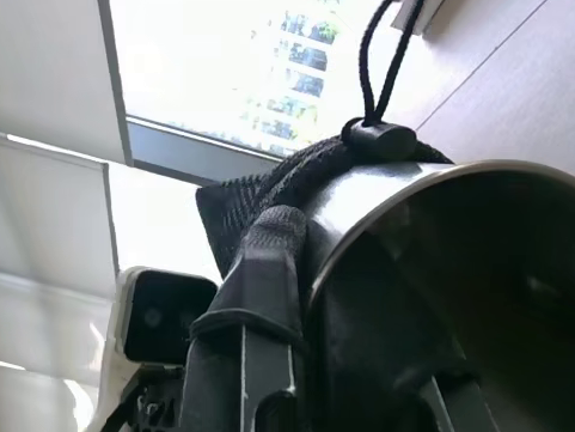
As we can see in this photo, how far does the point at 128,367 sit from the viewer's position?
0.190 meters

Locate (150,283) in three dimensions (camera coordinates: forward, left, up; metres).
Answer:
(0.207, 0.062, -0.030)

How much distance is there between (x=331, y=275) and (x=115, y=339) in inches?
6.05

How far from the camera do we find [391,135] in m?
0.105

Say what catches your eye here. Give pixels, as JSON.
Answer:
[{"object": "small shiny tapered steel cup", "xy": [475, 315]}]

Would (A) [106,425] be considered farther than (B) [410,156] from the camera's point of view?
Yes

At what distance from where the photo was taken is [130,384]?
0.613ft

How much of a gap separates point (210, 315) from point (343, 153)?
0.198 ft

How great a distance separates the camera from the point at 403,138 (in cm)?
10.6

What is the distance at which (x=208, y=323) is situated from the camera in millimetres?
63

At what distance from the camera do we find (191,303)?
20.7cm

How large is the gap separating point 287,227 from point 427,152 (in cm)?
4.8

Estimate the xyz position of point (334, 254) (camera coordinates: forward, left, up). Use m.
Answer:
(0.074, -0.007, -0.006)

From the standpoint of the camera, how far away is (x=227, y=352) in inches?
2.38

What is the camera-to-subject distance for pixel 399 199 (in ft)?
0.255

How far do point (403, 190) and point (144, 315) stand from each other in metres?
0.154

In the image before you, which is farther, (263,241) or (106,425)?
(106,425)

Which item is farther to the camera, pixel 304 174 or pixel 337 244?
pixel 304 174
